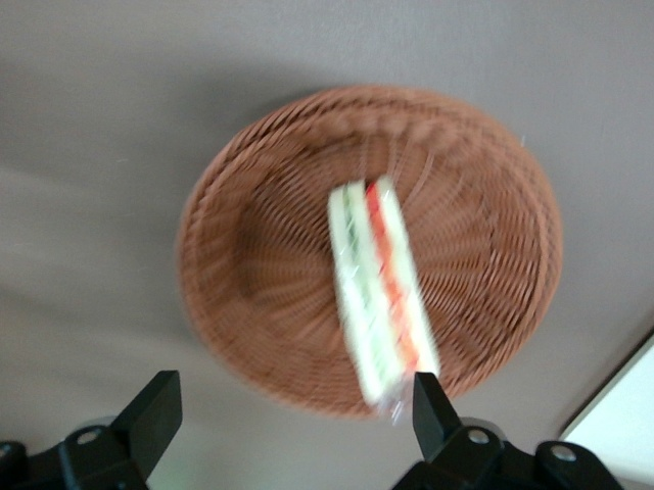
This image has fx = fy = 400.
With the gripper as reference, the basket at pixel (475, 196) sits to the right.
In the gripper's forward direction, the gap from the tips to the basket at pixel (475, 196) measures 17.0 cm.
